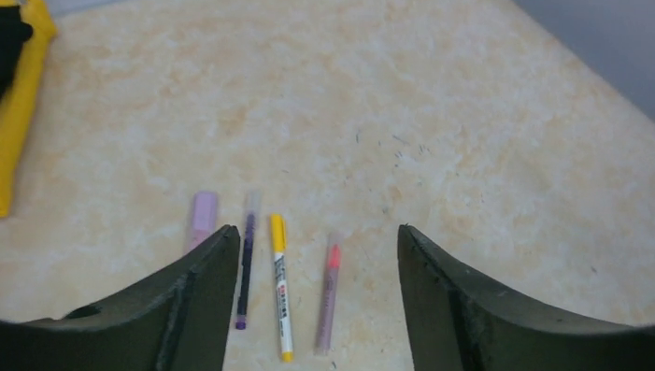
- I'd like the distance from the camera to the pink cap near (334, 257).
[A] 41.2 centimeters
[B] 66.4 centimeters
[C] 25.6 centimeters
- A
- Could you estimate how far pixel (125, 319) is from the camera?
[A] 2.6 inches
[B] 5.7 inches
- A
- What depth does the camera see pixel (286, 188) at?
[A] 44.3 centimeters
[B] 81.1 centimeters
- A
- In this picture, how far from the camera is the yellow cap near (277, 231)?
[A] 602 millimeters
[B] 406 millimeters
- B
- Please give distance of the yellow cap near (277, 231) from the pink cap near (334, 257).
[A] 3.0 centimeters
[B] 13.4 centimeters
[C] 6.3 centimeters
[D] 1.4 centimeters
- C
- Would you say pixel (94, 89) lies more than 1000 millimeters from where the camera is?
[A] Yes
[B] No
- B
